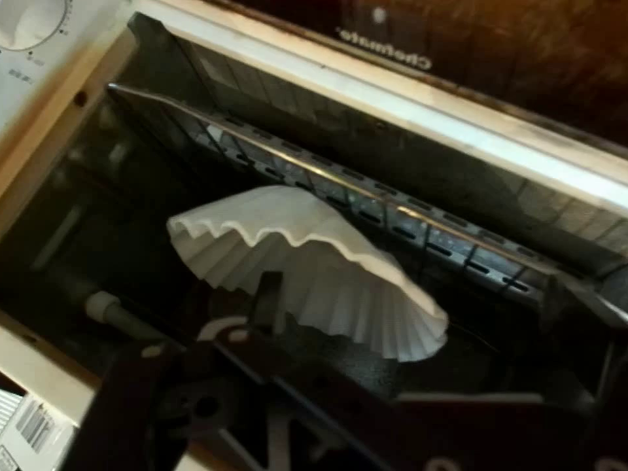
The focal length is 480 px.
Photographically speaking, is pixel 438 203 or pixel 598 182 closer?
pixel 598 182

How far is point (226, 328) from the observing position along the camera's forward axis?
11.9 cm

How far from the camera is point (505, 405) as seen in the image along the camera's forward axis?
0.094 meters

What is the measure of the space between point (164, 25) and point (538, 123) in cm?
19.3

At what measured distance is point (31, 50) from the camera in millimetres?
226

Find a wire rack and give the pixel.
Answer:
(324,172)

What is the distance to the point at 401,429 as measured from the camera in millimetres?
76

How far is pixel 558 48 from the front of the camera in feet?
0.555

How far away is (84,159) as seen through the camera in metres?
0.249

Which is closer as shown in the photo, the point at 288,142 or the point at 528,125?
the point at 528,125

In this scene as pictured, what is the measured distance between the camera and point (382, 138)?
25.1 centimetres

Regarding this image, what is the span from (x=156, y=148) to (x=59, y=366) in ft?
0.479

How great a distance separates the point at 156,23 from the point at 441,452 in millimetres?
250

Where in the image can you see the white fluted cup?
(317, 254)

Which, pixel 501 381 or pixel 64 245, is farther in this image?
pixel 501 381

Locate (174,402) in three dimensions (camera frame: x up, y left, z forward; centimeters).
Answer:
(-3.7, 3.0, 10.5)

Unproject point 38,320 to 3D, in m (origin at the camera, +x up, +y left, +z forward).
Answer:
(-0.046, 0.148, 0.261)

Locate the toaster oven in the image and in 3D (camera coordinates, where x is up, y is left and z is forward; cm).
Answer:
(2,346), at (-4.4, 12.4, 19.4)

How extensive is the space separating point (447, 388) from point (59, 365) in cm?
27.6

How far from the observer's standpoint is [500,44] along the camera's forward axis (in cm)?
18.1
